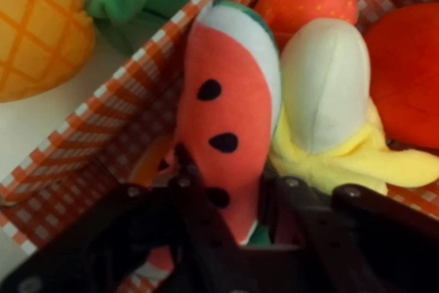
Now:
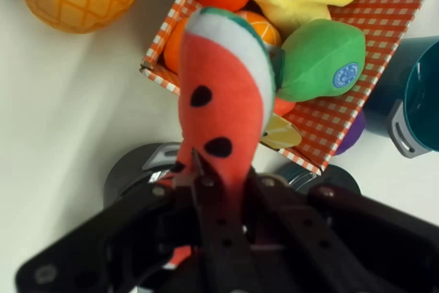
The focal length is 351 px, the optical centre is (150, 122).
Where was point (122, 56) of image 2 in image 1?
hidden
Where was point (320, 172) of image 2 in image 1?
out of view
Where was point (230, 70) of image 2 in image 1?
moved
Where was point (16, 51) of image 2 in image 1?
out of view
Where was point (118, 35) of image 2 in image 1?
[57, 113]
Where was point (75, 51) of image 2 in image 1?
out of view
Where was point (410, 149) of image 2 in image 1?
out of view
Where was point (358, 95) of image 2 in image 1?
out of view
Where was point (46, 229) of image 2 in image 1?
out of view
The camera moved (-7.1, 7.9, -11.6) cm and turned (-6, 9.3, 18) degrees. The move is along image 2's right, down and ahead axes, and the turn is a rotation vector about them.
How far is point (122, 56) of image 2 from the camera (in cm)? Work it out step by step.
Same point in image 1: hidden, so can't triangulate
Estimated depth ≈ 34.1 cm
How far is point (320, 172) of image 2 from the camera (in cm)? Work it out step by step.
Same point in image 1: out of view, so can't triangulate
Estimated depth ≈ 29.9 cm
